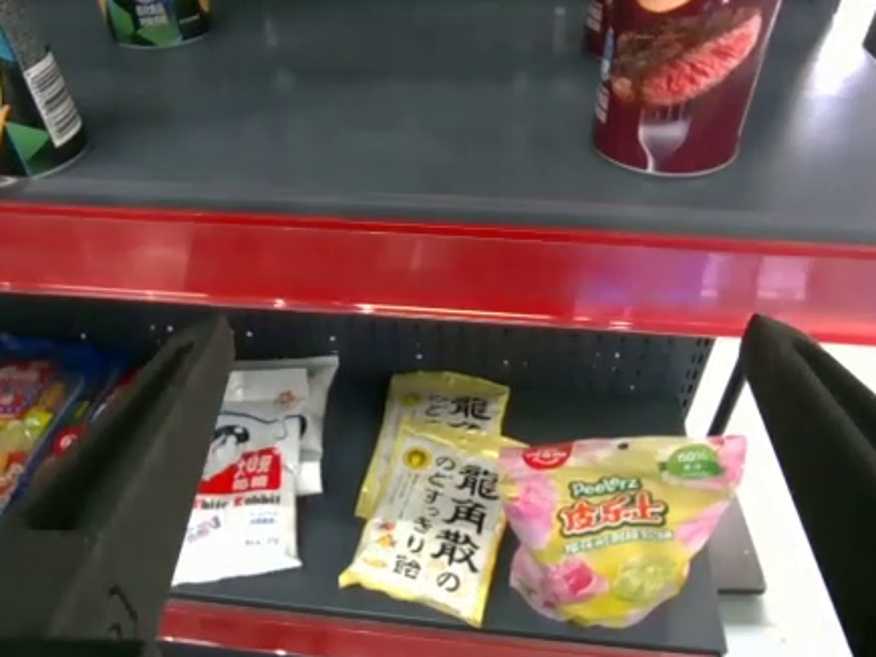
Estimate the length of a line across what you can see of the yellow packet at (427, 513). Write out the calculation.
True span ~ 11.7 cm
Edge pixels: (383, 500), (501, 535)
Apparent span = sqrt((501 - 383)**2 + (535 - 500)**2) = 123 px
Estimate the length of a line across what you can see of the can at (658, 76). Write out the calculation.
True span ~ 6.1 cm
Edge pixels: (603, 66), (752, 93)
Apparent span = sqrt((752 - 603)**2 + (93 - 66)**2) = 151 px
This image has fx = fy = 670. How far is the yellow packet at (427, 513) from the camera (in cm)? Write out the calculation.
Distance = focal length * true span / apparent span = 670 * 11.7 / 123 = 63.7 cm
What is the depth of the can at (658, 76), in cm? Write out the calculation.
Distance = focal length * true span / apparent span = 670 * 6.1 / 151 = 27.1 cm
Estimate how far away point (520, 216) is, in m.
0.271
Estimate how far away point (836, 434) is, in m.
0.093
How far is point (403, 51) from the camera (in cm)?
41.7
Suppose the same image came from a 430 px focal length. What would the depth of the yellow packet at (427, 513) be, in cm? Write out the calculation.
Distance = focal length * true span / apparent span = 430 * 11.7 / 123 = 40.9 cm
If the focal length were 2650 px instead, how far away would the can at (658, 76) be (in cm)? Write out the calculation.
Distance = focal length * true span / apparent span = 2650 * 6.1 / 151 = 107.1 cm
